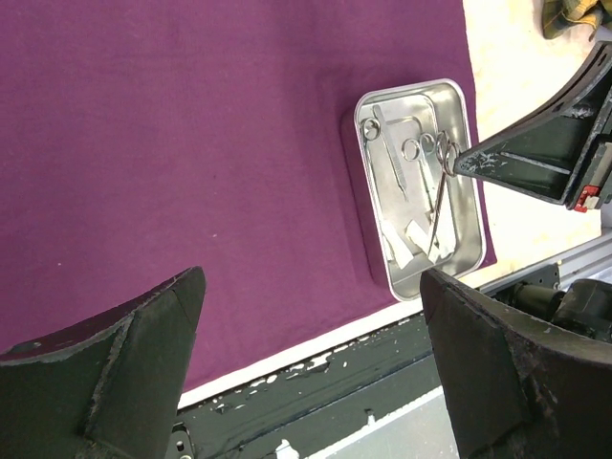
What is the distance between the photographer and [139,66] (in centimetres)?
33.4

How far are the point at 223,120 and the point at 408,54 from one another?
250 mm

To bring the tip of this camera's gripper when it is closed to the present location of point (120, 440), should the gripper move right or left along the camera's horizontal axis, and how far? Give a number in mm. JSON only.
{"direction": "left", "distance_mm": 45}

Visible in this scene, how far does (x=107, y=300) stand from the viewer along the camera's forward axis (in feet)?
1.111

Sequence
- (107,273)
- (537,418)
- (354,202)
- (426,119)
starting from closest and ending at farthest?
(537,418)
(107,273)
(354,202)
(426,119)

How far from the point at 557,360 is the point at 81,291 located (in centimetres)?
36.2

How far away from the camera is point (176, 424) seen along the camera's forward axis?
1.235 ft

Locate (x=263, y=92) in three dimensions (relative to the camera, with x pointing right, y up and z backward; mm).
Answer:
(-49, 143, -385)

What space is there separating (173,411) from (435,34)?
0.513 metres

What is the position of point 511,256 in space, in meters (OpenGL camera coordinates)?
(0.312, -0.042, -0.579)

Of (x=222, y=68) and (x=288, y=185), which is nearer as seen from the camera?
(x=222, y=68)

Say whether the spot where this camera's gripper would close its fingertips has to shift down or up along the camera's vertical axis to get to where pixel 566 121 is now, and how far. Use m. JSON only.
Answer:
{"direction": "up", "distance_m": 0.091}

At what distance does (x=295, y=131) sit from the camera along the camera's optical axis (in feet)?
1.326

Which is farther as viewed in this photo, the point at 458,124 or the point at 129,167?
the point at 458,124

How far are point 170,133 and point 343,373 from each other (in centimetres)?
33.7

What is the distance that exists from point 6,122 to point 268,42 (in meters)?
0.243

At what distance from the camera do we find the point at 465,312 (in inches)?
4.14

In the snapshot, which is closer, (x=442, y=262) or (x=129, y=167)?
(x=129, y=167)

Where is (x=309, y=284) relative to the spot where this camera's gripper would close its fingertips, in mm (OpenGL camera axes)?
(-3, -43, -277)

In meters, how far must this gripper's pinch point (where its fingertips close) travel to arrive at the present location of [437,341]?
0.051

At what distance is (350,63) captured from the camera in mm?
426

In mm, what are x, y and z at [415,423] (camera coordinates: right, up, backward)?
(144, -267, -512)

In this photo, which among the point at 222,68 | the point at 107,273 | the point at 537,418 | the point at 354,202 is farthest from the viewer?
the point at 354,202

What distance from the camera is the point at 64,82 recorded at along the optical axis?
1.020ft

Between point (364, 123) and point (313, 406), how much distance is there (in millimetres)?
342

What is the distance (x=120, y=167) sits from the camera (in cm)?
33.5

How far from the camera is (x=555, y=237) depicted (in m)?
0.624
